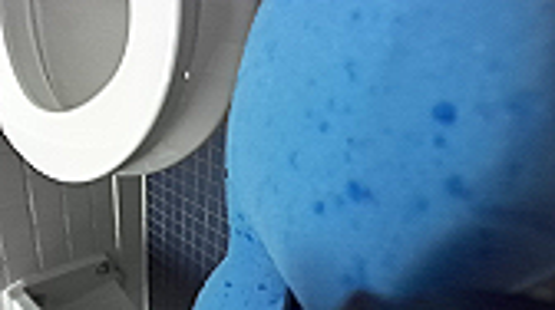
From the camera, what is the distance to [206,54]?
0.189 meters

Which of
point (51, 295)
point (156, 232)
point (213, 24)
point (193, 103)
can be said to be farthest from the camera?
point (156, 232)

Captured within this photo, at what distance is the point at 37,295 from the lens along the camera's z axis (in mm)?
846

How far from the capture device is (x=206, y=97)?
8.55 inches

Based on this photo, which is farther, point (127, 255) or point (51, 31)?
point (127, 255)

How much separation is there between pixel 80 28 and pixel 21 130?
0.172 meters

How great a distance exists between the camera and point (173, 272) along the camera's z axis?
3.522ft

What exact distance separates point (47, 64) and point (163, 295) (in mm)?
1011

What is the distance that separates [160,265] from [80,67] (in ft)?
2.956

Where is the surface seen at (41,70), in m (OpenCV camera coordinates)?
(-0.332, -0.127, 0.417)

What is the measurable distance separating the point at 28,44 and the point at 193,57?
0.383 metres

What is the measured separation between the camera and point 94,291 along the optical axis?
98.7cm

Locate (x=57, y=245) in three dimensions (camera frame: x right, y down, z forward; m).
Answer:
(-0.656, 0.273, 0.887)

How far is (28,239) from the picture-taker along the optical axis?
2.670ft

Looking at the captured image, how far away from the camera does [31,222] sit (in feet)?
2.659

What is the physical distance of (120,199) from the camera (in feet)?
3.330

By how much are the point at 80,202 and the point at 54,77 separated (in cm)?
62.0

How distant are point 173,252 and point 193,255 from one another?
0.378 feet

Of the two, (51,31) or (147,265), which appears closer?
(51,31)

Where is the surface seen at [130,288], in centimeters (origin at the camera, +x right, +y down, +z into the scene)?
(-56.1, 52.9, 115.7)

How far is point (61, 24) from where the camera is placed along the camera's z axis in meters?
0.425

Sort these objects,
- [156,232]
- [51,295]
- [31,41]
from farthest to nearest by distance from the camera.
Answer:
1. [156,232]
2. [51,295]
3. [31,41]

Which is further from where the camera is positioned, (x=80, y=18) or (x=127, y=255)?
(x=127, y=255)
